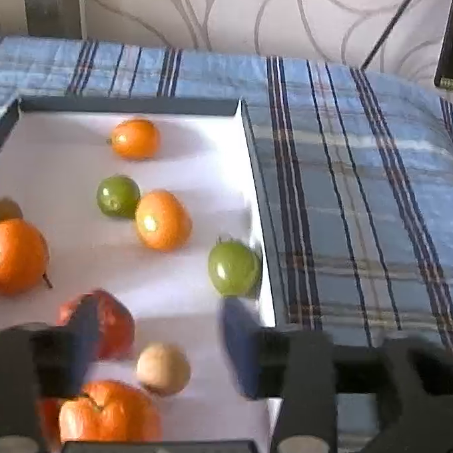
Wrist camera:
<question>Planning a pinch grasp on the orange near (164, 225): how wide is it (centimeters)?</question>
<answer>2.9 centimeters</answer>
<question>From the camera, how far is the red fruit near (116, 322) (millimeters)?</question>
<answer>206 millimeters</answer>
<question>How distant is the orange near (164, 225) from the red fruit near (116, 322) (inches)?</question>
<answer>2.9 inches</answer>
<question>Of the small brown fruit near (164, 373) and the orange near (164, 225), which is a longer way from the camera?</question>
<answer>the orange</answer>
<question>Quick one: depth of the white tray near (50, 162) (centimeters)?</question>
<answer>35.3 centimeters</answer>
